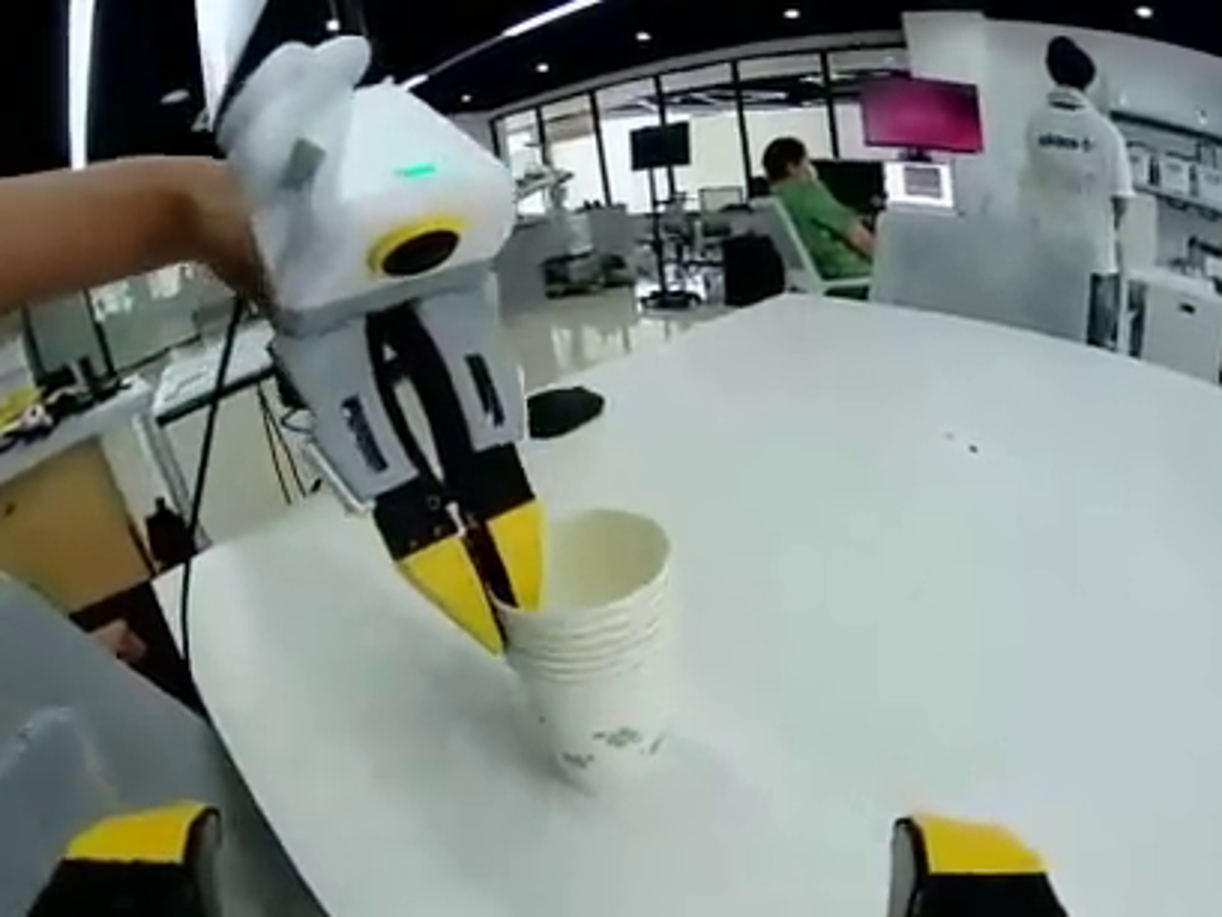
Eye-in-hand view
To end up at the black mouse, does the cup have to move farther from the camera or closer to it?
farther
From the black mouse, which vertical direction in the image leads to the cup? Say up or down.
down
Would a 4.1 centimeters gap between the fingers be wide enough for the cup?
No
